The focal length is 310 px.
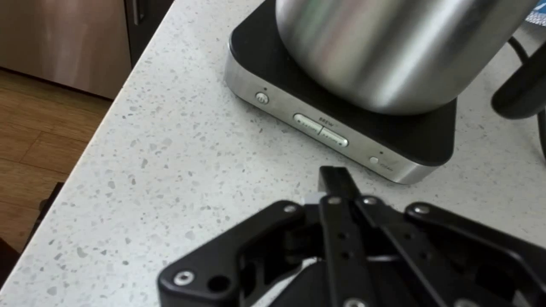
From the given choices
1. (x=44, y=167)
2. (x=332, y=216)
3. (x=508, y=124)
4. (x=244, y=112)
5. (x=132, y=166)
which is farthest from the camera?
(x=44, y=167)

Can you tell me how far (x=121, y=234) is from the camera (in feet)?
0.522

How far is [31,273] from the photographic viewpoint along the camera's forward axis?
0.458ft

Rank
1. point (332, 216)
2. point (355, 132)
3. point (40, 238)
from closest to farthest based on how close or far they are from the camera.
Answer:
point (332, 216)
point (40, 238)
point (355, 132)

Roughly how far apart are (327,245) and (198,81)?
0.175m

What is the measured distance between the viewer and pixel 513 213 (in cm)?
25.2

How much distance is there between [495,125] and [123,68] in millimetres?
1021

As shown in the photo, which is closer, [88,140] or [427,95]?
[427,95]

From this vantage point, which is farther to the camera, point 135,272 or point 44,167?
point 44,167

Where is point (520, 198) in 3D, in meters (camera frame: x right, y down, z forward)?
(0.207, 0.038, 0.265)

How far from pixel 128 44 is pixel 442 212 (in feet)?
3.302

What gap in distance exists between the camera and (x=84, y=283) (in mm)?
143

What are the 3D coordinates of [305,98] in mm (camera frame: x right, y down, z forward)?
(19, -36, 201)

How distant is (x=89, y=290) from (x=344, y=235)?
12.0 cm

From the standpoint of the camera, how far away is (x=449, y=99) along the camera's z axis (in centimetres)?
21.3

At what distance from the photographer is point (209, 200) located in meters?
0.183

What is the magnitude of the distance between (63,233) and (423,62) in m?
0.210

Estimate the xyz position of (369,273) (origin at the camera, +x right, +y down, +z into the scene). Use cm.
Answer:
(2.4, 3.0, 7.9)

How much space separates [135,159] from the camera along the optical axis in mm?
184

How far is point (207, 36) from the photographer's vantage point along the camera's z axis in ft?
0.856

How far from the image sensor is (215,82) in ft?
0.770

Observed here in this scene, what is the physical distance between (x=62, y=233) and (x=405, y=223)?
155mm

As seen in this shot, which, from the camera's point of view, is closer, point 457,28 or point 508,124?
point 457,28
